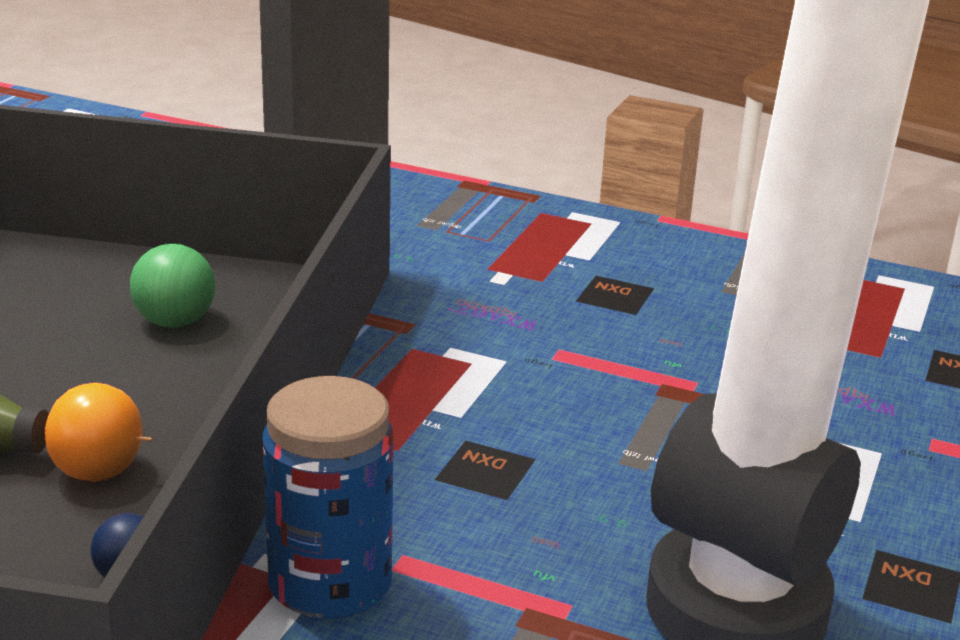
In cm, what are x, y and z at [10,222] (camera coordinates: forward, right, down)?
(129.8, -42.2, -8.8)

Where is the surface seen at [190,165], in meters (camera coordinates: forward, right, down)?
(1.240, -0.248, -0.133)

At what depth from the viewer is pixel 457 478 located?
3.271 ft

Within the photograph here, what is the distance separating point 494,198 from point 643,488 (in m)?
0.491

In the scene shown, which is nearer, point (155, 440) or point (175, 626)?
point (175, 626)

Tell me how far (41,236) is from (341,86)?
0.974 metres

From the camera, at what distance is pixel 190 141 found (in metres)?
1.229

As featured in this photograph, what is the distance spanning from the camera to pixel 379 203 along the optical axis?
1.190 m

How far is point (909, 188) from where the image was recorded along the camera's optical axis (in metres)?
3.185

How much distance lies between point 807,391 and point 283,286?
570mm

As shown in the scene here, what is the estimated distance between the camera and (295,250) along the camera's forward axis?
49.66 inches

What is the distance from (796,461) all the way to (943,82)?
1.782 meters

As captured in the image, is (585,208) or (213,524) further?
(585,208)

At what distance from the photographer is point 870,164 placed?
0.733 m

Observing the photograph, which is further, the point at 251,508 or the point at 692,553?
the point at 251,508

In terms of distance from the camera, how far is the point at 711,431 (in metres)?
0.821

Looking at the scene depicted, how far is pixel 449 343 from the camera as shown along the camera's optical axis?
1.161 m

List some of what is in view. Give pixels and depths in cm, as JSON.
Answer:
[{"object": "jar", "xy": [328, 496], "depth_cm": 81.4}]
